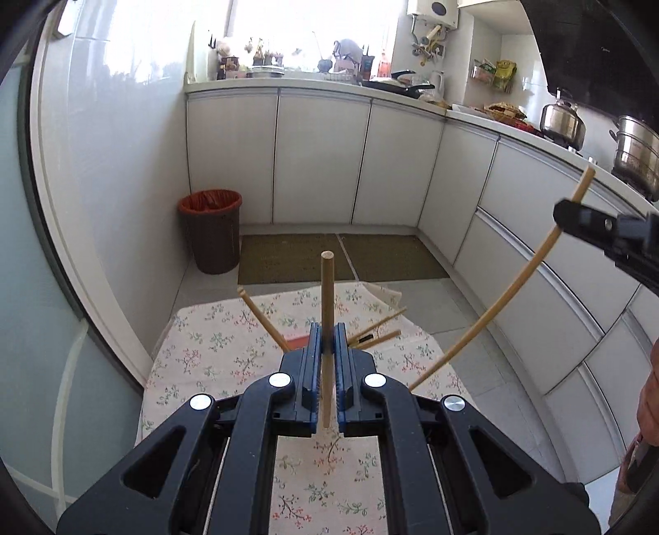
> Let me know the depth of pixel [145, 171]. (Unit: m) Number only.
0.571
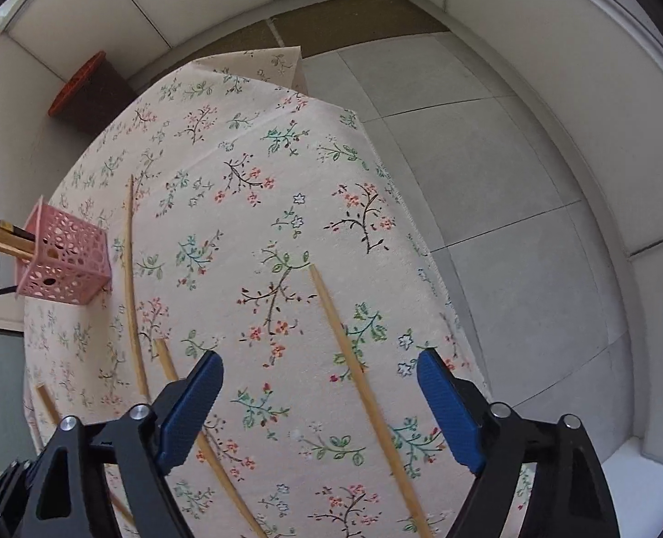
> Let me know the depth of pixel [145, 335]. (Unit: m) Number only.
0.205
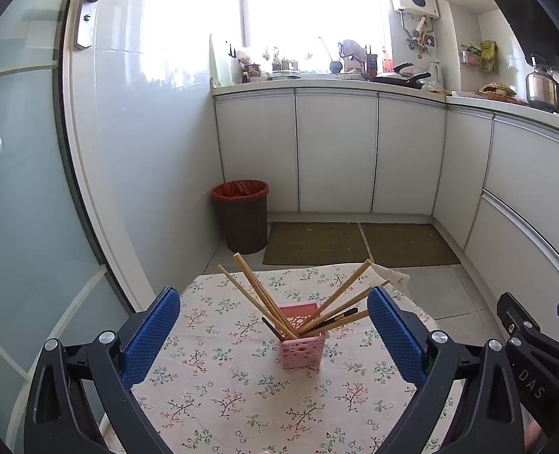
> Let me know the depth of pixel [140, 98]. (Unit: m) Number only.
0.496
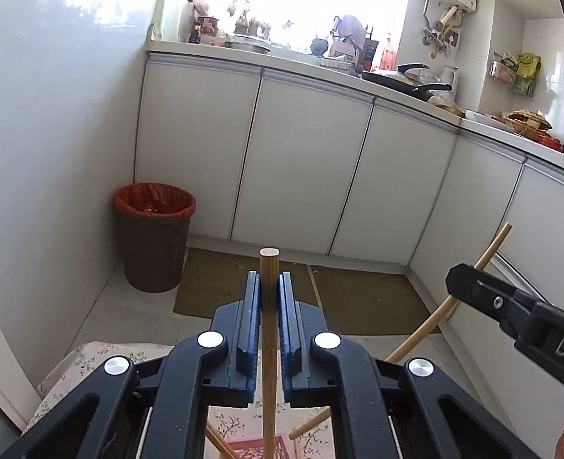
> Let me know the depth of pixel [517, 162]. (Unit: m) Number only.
0.712
